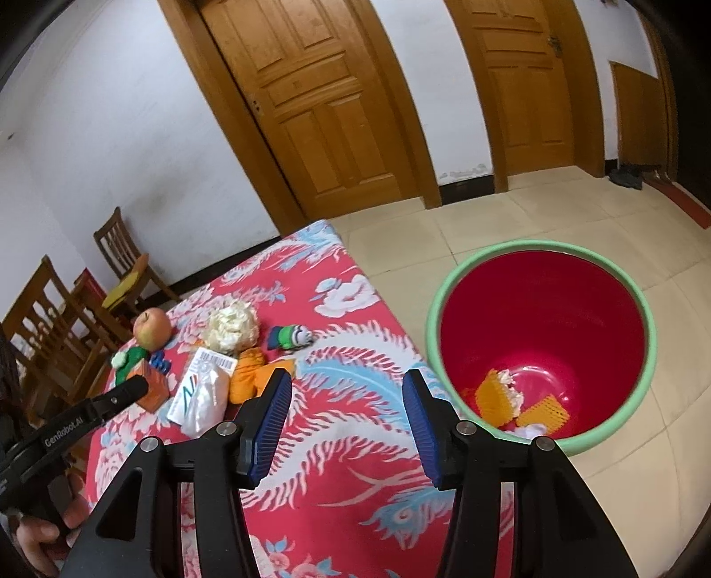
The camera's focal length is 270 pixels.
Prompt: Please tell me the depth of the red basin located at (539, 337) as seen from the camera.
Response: 13.9 inches

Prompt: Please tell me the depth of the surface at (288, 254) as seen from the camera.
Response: 16.7 inches

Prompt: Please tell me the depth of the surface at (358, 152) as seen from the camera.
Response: 58.6 inches

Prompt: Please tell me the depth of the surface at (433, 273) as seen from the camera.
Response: 43.6 inches

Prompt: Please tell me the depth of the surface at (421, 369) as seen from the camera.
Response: 7.8 inches

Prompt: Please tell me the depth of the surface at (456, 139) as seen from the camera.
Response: 46.6 inches

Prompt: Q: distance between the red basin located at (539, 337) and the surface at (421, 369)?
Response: 11.3 inches

